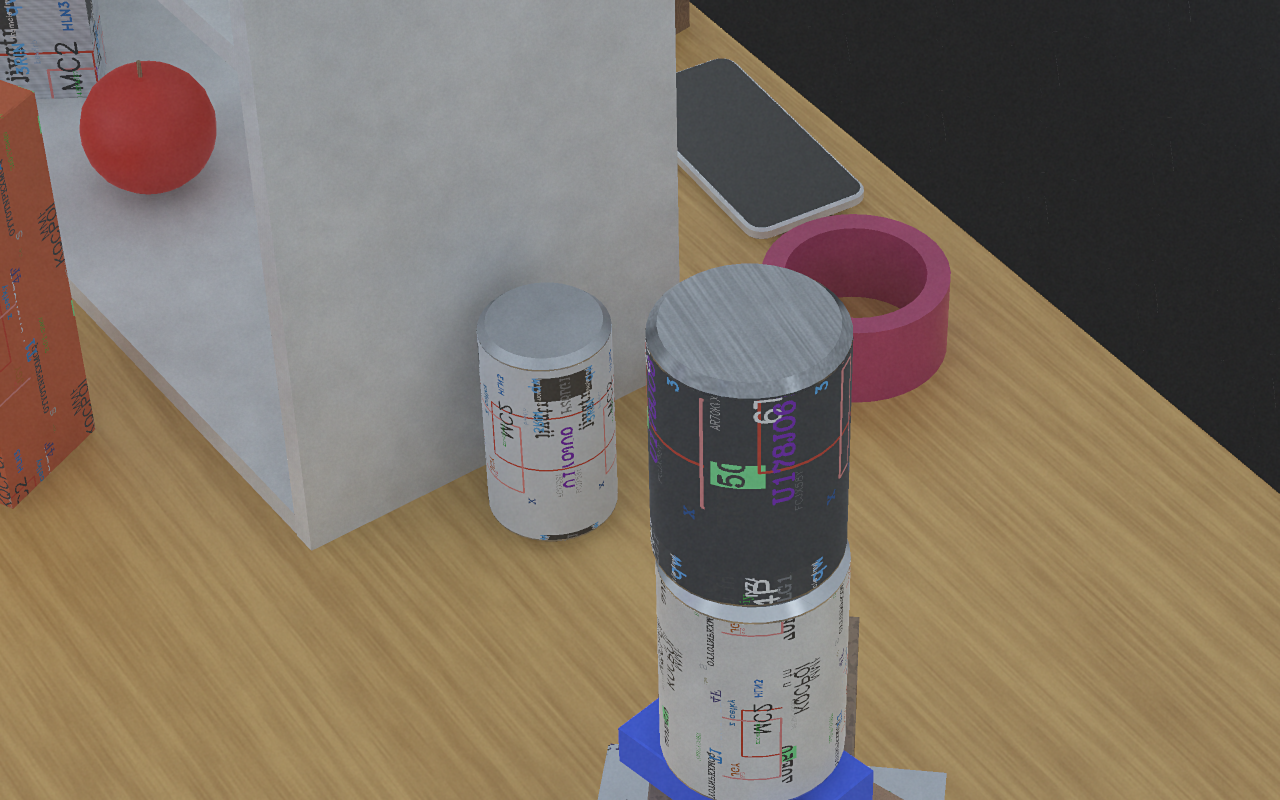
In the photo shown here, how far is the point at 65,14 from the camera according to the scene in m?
1.833

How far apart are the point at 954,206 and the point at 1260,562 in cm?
78.4

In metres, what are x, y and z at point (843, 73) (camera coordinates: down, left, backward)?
(-0.247, -0.154, -2.389)

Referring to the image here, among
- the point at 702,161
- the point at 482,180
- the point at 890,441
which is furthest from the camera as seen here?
the point at 702,161

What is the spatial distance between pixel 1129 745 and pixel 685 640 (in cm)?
37.2

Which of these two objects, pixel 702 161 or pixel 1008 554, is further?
pixel 702 161

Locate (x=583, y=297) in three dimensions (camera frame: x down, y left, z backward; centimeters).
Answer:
(-5.0, 2.8, -155.2)

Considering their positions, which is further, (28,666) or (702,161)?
(702,161)

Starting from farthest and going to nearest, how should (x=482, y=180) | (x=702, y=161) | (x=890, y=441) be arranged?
(x=702, y=161) > (x=890, y=441) > (x=482, y=180)

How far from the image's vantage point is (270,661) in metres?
1.539

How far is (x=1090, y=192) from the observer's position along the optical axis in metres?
2.162

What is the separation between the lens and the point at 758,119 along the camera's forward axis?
6.076 ft

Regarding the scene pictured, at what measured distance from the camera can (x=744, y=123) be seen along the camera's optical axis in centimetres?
184.9

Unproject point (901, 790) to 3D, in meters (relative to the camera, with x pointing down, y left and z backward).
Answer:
(0.176, -0.118, -1.422)

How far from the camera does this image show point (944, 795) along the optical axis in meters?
1.419

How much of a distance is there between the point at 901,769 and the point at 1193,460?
296 millimetres

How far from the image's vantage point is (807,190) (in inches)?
70.85

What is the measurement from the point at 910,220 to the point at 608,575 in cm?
33.0

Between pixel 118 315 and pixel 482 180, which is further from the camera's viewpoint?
pixel 118 315

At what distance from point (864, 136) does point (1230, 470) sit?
2.680 ft

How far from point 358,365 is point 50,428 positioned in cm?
19.0

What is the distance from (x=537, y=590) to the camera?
1.572 metres

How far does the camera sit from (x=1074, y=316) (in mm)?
2240
